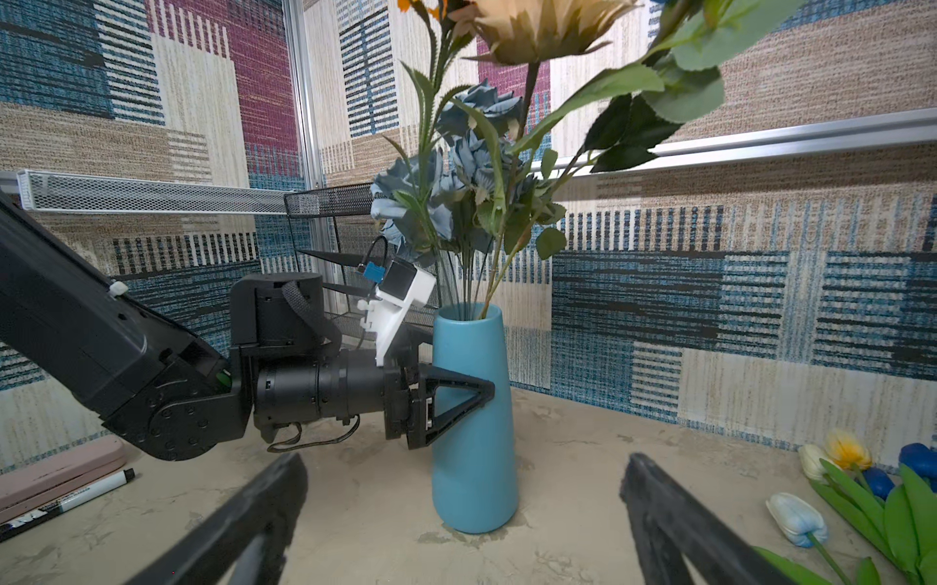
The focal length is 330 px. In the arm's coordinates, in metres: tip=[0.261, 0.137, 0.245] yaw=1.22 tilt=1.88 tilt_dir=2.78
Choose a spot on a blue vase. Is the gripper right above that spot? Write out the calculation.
Blue vase: pixel (473, 454)
Spot straight below the gripper: below the image
Offset right in the image ≈ 0.007 m
Offset up in the image ≈ 0.212 m
Image right, in the arm's axes = (cos(yaw), sin(yaw)) = (cos(1.22), sin(1.22)) = (0.344, 0.939)
Image up, in the arm's axes = (-sin(yaw), cos(yaw)) = (-0.939, 0.344)
Move = offset right · image right + offset up · image up = 0.007 · (0.344, 0.939) + 0.212 · (-0.939, 0.344) = (-0.197, 0.080) m
Goal = tip + move = (0.261, 0.137) + (-0.197, 0.080) = (0.064, 0.217) m
Length of the move = √((-0.197)² + 0.080²) = 0.213 m
Lined up (within 0.02 m)? 0.213 ≥ 0.02, so no
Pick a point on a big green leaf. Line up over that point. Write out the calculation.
Big green leaf: pixel (704, 47)
Spot straight below the gripper: below the image
Offset right in the image ≈ 0.162 m
Offset up in the image ≈ 0.141 m
Image right, in the arm's axes = (cos(yaw), sin(yaw)) = (cos(1.22), sin(1.22)) = (0.344, 0.939)
Image up, in the arm's axes = (-sin(yaw), cos(yaw)) = (-0.939, 0.344)
Move = offset right · image right + offset up · image up = 0.162 · (0.344, 0.939) + 0.141 · (-0.939, 0.344) = (-0.077, 0.201) m
Goal = tip + move = (0.261, 0.137) + (-0.077, 0.201) = (0.184, 0.338) m
Length of the move = √((-0.077)² + 0.201²) = 0.215 m
Lined up to begin with (within 0.02 m)? 0.215 ≥ 0.02, so no
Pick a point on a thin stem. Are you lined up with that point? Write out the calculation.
Thin stem: pixel (811, 537)
Spot straight below the gripper: below the image
Offset right in the image ≈ 0.321 m
Offset up in the image ≈ 0.183 m
Image right, in the arm's axes = (cos(yaw), sin(yaw)) = (cos(1.22), sin(1.22)) = (0.344, 0.939)
Image up, in the arm's axes = (-sin(yaw), cos(yaw)) = (-0.939, 0.344)
Move = offset right · image right + offset up · image up = 0.321 · (0.344, 0.939) + 0.183 · (-0.939, 0.344) = (-0.061, 0.364) m
Goal = tip + move = (0.261, 0.137) + (-0.061, 0.364) = (0.200, 0.501) m
Length of the move = √((-0.061)² + 0.364²) = 0.369 m
Lined up (within 0.02 m)? 0.369 ≥ 0.02, so no
